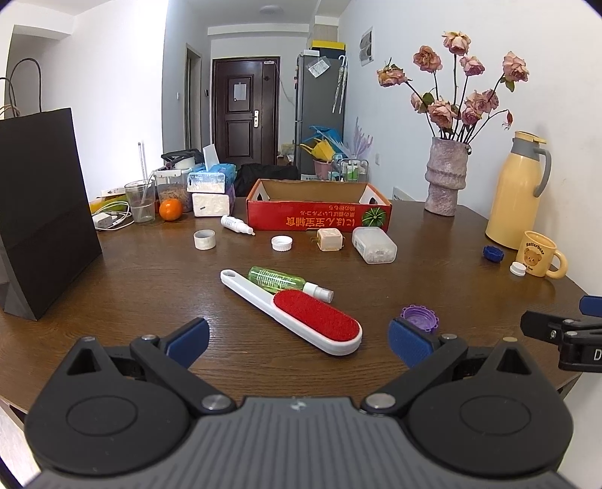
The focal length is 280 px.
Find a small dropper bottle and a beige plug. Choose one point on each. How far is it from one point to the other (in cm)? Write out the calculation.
Small dropper bottle: at (234, 224), depth: about 62.4 cm
Beige plug: at (330, 239), depth: about 55.5 cm
Difference in the image plane: about 21.0 cm
Depth difference = 62.4 - 55.5 = 6.9 cm
Total distance = sqrt(difference in the image plane^2 + depth difference^2) = sqrt(21.0^2 + 6.9^2) = 22.1 cm
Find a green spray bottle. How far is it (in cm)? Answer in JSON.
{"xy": [278, 280], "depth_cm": 41.5}
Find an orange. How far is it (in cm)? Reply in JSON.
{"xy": [170, 208], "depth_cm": 67.5}
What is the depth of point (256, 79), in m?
4.229
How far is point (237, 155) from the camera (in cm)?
483.1
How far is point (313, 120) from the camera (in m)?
3.094
